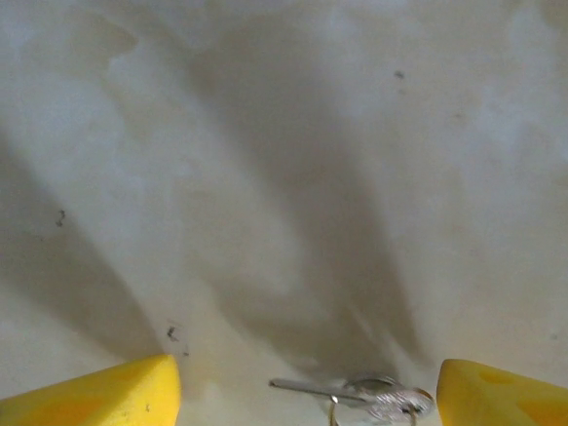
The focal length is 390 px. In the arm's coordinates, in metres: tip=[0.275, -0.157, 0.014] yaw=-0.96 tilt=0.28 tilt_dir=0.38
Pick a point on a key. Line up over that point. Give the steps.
Key: at (356, 393)
Where the gripper would land: (308, 373)
Error right in the image: about 0.012 m
Error up in the image: about -0.005 m
Image right, in the arm's axes = (cos(yaw), sin(yaw)) = (cos(-0.96), sin(-0.96)) = (0.574, -0.819)
Image up, in the arm's axes = (-sin(yaw), cos(yaw)) = (0.819, 0.574)
Move = error right * image right + error up * image up = 0.012 * (0.574, -0.819) + (-0.005) * (0.819, 0.574) = (0.003, -0.013) m
New position = tip + move = (0.275, -0.157) + (0.003, -0.013) = (0.278, -0.170) m
Distance to move = sqrt(0.003^2 + (-0.013)^2) = 0.013 m
Lined up to begin with (within 0.02 m)? 0.013 < 0.02, so yes
